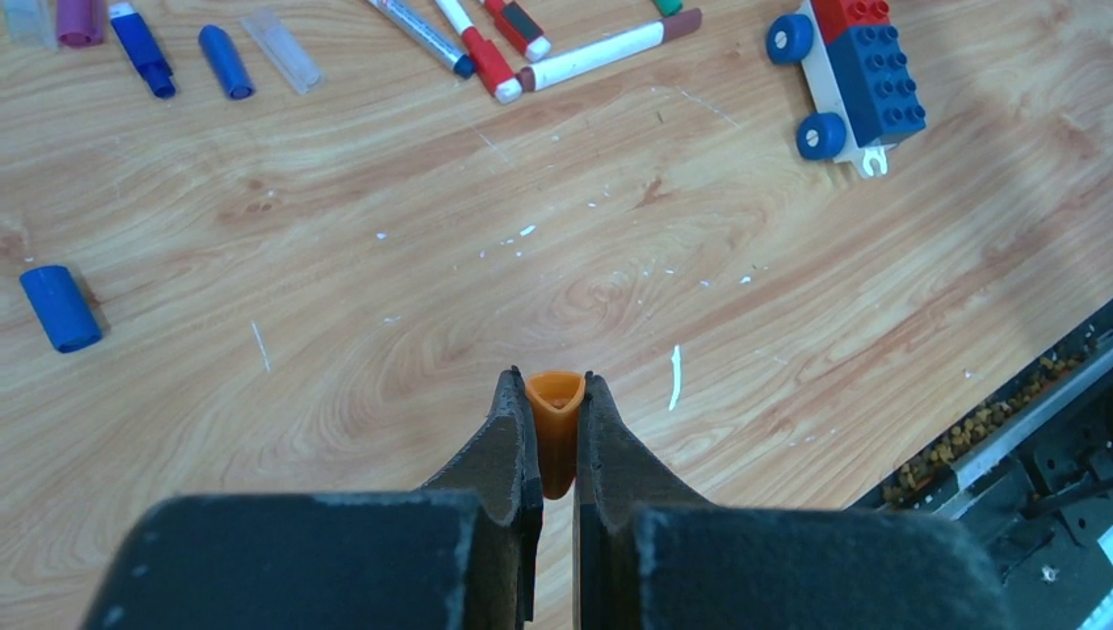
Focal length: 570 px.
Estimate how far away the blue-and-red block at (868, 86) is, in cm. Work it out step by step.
True span ≈ 3.7 cm
Opposite edges: (842, 95), (908, 73)
Apparent span = √((908 - 842)² + (95 - 73)²) = 70 px
Distance from the camera = focal length · true span / apparent span = 570 · 3.7 / 70 = 30.1 cm
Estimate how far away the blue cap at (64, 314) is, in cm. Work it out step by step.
True span ≈ 3.3 cm
Opposite edges: (41, 268), (81, 348)
Apparent span = √((81 - 41)² + (348 - 268)²) = 89 px
Distance from the camera = focal length · true span / apparent span = 570 · 3.3 / 89 = 21.1 cm
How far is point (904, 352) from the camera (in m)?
0.340
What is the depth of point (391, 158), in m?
0.272
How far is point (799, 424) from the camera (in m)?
0.311
